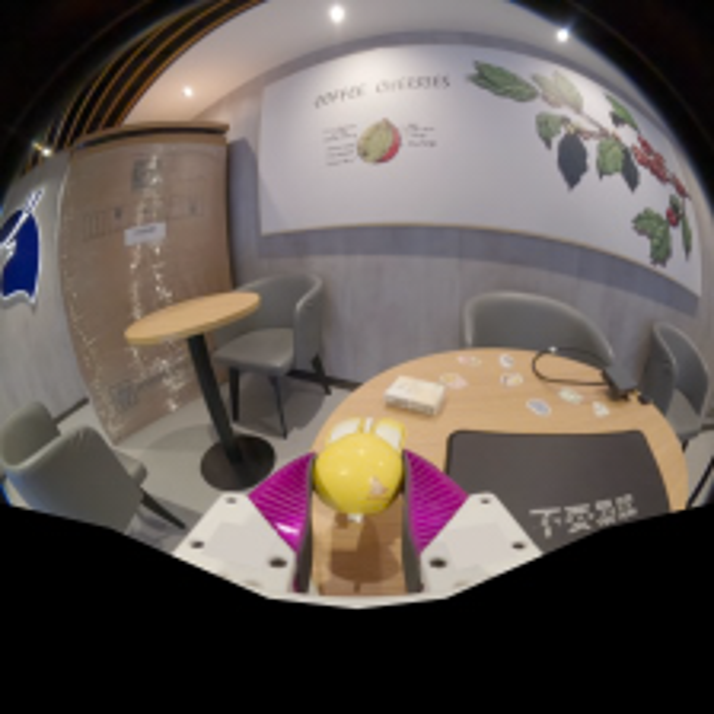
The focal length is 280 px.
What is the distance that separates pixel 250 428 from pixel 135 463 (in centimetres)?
93.5

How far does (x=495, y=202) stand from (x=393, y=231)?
532 millimetres

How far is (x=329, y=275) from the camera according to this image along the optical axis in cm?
155.2

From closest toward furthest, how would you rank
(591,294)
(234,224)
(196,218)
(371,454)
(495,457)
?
(371,454) → (495,457) → (591,294) → (196,218) → (234,224)

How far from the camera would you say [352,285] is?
151.9 centimetres

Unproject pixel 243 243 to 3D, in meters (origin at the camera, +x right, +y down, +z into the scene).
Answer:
(-0.796, -0.786, 1.729)

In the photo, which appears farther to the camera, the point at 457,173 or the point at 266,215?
the point at 266,215

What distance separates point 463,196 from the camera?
3.428 feet

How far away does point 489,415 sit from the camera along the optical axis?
0.306 metres

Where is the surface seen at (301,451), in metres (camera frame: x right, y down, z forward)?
(-0.291, 0.490, 1.365)

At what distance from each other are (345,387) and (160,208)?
1688mm

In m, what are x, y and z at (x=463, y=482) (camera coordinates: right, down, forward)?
(0.094, 0.112, 0.216)

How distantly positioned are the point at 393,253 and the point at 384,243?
0.232ft

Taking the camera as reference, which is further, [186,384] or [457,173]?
[186,384]

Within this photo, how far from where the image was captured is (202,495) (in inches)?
41.97

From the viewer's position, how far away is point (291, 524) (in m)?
0.083

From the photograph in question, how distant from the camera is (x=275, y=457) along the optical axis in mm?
1302

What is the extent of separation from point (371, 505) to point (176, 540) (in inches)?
48.86

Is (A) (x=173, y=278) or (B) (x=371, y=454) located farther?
(A) (x=173, y=278)

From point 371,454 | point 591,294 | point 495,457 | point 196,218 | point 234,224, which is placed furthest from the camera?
point 234,224

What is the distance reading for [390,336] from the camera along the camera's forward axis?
1551 mm

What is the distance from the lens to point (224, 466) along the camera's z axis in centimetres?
122.2

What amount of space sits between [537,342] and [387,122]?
1.243m
